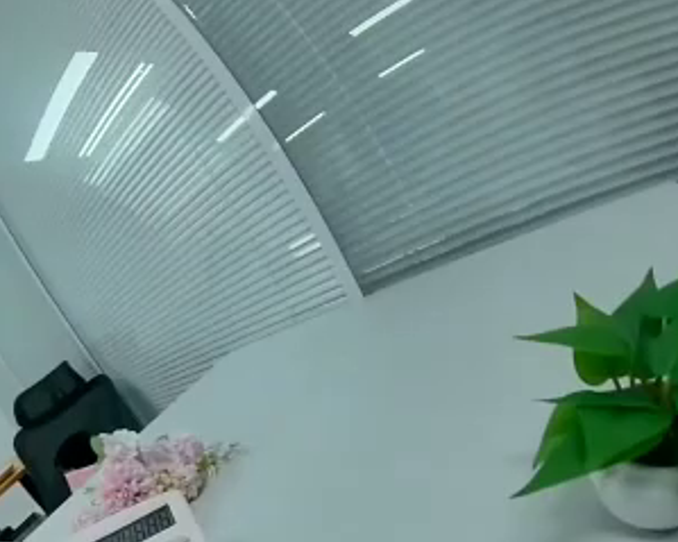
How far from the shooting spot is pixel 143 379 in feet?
3.612

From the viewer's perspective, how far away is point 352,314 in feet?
2.200

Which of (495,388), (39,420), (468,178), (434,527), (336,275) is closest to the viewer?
(434,527)

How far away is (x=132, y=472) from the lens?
23.1 centimetres

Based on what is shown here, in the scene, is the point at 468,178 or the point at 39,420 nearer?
the point at 468,178

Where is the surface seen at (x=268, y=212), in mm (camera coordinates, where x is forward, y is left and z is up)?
(794, 152, 137)

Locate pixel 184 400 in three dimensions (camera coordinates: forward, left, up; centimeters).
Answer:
(64.9, 32.4, -27.1)

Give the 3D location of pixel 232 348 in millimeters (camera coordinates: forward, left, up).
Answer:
(930, 296, -212)

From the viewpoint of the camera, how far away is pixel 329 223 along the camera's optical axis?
2.539 feet

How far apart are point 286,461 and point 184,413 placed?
1.208 ft

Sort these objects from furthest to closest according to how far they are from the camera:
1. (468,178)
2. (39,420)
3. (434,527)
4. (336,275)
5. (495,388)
(39,420) → (336,275) → (468,178) → (495,388) → (434,527)

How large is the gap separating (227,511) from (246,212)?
681mm

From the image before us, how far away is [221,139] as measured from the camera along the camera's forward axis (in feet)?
2.530

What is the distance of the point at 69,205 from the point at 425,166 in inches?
41.50

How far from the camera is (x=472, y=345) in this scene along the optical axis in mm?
357

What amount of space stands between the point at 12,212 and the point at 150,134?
2.833 ft

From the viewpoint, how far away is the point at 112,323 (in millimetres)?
1059

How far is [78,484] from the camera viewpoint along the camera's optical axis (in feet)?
2.314

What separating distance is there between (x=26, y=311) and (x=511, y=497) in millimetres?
1916

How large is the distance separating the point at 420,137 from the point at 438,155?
46 mm

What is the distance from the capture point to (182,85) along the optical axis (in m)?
0.752

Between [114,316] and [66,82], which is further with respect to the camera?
[114,316]

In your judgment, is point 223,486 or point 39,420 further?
point 39,420
